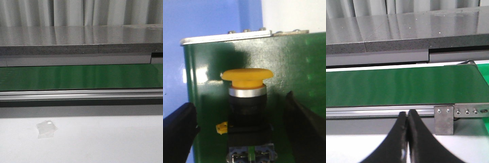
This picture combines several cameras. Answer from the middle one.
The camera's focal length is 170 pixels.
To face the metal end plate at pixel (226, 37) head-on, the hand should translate 0 inches to the left and 2 inches up.
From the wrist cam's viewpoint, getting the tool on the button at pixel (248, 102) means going up.
